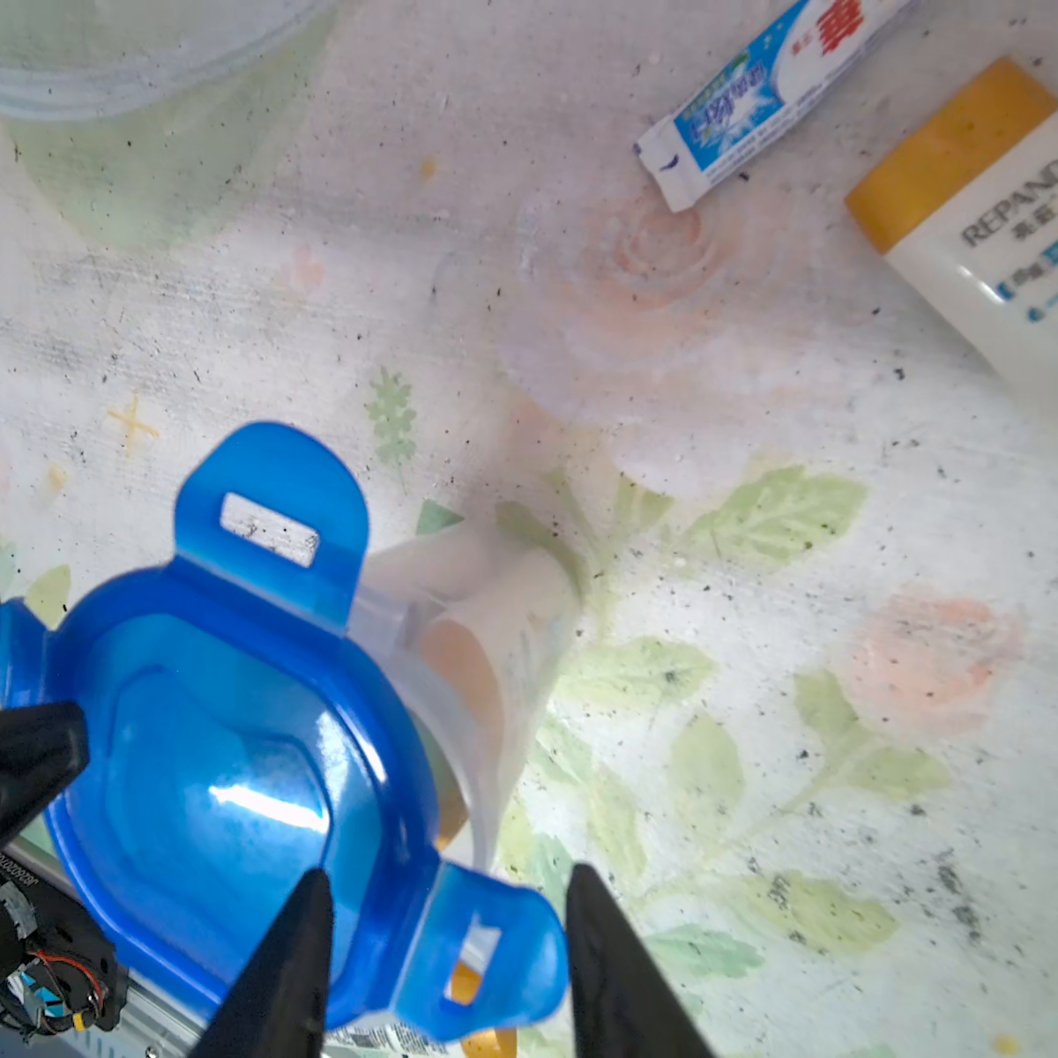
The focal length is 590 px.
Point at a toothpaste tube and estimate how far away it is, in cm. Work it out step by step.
Pixel: (758, 100)
Edge pixels: (743, 50), (802, 118)
Apparent size = sqrt((802 - 743)**2 + (118 - 50)**2) = 90 px
Actual size ~ 2.5 cm
Distance from the camera = focal length * actual size / apparent size = 590 * 2.5 / 90 = 16.4 cm
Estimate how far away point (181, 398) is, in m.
0.279
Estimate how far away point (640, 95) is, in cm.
19.1
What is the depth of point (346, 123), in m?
0.227
